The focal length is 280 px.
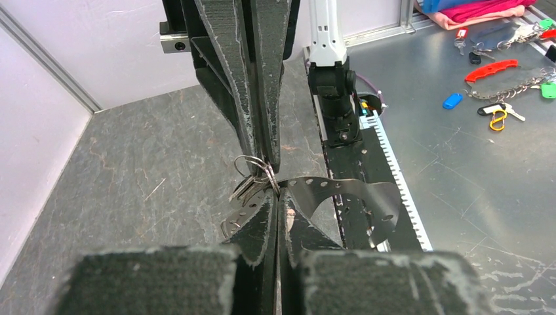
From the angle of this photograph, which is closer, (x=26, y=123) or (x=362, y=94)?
(x=362, y=94)

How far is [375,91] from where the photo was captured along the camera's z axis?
0.665 meters

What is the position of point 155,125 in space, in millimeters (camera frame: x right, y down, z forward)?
(-359, -92, 796)

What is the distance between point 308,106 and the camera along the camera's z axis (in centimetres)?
69.3

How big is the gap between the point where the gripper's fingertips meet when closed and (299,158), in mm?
452

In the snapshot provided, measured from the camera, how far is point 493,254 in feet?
1.324

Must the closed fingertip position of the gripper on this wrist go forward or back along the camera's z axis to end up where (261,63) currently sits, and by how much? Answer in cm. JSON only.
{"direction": "back", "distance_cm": 2.9}

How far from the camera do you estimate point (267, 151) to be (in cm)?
13.2

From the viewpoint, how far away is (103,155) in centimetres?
77.1

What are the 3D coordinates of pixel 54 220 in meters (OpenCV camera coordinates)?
(-0.540, 0.146, 0.663)

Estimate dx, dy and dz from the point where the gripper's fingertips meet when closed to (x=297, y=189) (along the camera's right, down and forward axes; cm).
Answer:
(1.0, -0.1, 0.6)

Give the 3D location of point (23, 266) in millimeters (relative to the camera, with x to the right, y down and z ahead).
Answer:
(-552, 230, 600)

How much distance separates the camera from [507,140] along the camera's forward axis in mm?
507

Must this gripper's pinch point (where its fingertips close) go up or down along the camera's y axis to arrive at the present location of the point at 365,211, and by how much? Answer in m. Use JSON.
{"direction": "down", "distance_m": 0.073}

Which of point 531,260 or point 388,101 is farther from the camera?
point 388,101

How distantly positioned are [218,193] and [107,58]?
58.6 cm

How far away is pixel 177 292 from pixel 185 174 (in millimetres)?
656

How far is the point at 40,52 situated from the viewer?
789 millimetres

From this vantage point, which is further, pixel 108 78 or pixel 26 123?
pixel 108 78

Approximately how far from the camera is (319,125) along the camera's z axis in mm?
646

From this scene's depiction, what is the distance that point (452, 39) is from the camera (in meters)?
0.716

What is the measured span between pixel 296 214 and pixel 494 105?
0.622 metres

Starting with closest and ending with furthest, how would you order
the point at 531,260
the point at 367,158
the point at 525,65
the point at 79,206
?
the point at 531,260
the point at 367,158
the point at 525,65
the point at 79,206

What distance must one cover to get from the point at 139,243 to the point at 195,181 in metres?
0.164

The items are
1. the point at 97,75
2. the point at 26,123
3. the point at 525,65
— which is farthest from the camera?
the point at 97,75

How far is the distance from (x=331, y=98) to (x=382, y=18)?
0.393 meters

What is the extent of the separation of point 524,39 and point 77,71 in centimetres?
120.4
